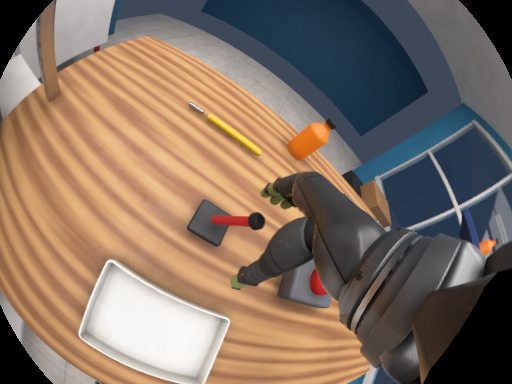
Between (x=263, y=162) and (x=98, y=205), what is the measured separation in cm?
40.8

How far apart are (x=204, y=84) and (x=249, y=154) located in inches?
11.76

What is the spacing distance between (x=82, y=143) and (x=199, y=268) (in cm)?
35.5

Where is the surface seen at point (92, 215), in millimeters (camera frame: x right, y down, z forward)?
(-280, 40, 190)

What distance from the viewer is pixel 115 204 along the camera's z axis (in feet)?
0.731

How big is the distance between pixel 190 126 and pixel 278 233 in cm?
37.1

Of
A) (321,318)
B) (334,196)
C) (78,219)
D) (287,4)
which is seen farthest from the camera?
(287,4)

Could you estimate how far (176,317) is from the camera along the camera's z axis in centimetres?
20.5

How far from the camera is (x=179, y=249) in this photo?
26.3 centimetres

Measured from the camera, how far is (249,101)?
554 mm

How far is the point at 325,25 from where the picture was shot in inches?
120.13

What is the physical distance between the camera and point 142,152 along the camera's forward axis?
0.284m

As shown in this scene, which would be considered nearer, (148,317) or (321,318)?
(148,317)

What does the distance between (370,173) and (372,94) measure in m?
3.820

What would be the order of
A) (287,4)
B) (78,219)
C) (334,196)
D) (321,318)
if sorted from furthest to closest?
(287,4) → (321,318) → (78,219) → (334,196)

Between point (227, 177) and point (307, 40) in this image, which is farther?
point (307, 40)

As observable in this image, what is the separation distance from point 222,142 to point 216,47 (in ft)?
11.156

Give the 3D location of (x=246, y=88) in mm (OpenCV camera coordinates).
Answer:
(-142, -1548, 2192)

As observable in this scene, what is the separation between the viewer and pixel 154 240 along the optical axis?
244 millimetres

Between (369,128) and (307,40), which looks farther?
(369,128)

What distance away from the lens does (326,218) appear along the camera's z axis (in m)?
0.084

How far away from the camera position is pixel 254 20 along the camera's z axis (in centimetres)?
352.3

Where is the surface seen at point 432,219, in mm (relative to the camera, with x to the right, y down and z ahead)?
(2274, 354, 1289)
